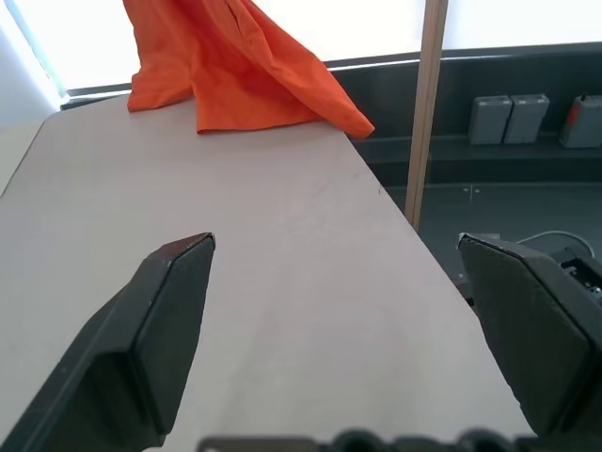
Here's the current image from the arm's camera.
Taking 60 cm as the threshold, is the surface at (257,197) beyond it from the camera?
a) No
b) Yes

a)

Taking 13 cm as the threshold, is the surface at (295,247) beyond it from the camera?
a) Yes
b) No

a)

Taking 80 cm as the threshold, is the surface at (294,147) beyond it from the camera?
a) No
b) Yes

a)

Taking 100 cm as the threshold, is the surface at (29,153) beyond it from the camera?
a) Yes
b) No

b)

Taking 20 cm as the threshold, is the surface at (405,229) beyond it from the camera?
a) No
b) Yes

b)

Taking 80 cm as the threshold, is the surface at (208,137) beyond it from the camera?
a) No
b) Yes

a)

